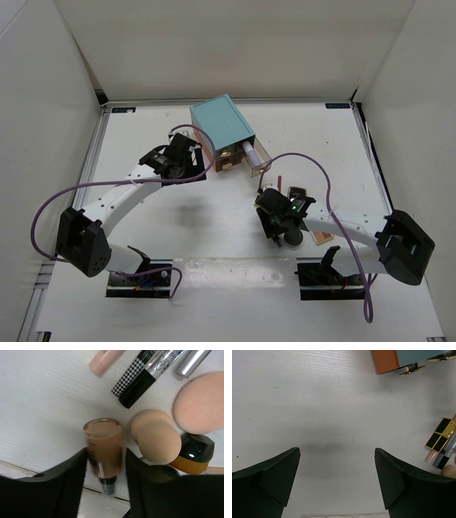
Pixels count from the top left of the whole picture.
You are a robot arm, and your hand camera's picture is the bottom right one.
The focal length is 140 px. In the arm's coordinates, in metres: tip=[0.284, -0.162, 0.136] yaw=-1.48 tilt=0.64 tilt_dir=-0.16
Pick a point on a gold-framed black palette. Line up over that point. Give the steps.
Gold-framed black palette: pixel (441, 437)
Spot straight below the gripper: (327, 426)
Offset right in the picture ≈ 0.238 m
Offset up in the picture ≈ -0.028 m
Picture right, in the arm's axes = (cos(yaw), sin(yaw)) = (cos(-1.48), sin(-1.48)) = (0.091, -0.996)
Picture up, in the arm's axes = (-sin(yaw), cos(yaw)) = (0.996, 0.091)
Move = offset right × picture right + offset up × picture up = 0.238 × (0.091, -0.996) + (-0.028) × (0.996, 0.091) = (-0.006, -0.240) m
New position = tip + move = (0.284, -0.162) + (-0.006, -0.240) = (0.278, -0.402) m
Distance to move = √((-0.006)² + (-0.240)²) = 0.240 m
Lined up to begin with (within 0.02 m)? 0.240 ≥ 0.02, so no
